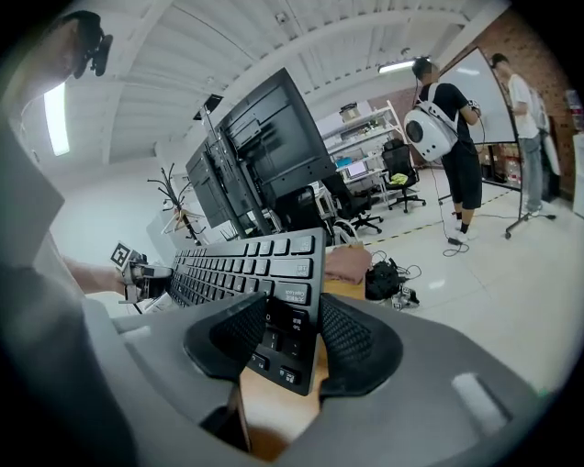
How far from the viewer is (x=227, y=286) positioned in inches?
5.03

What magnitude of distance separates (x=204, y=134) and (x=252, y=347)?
3058 mm

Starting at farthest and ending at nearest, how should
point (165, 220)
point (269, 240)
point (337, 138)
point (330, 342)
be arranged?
point (337, 138), point (165, 220), point (269, 240), point (330, 342)

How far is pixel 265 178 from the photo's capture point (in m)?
0.774

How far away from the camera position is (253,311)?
8.5 cm

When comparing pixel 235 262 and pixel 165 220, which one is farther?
pixel 165 220

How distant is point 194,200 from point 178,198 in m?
1.348

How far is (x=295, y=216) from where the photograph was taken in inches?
78.53

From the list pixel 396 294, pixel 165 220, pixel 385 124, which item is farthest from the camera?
pixel 385 124

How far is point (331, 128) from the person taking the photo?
261.9 cm

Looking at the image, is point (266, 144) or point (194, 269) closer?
point (194, 269)

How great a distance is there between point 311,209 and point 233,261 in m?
1.645

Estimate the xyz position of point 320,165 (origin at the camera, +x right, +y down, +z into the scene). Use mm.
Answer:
(141, -332, 627)

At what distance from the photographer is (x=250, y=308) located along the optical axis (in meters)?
0.081

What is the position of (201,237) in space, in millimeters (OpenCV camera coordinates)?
(-883, 39, 1218)

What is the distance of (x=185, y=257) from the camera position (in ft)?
0.700

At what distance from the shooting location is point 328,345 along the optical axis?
0.078 m

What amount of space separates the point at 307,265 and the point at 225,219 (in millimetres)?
1097

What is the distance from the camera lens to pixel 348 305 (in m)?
0.078

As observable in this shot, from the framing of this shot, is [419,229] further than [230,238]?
No

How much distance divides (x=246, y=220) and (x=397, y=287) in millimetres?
3031

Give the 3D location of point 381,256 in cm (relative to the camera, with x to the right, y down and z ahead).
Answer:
(95.9, 25.0, 132.9)

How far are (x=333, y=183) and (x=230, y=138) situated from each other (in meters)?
1.432
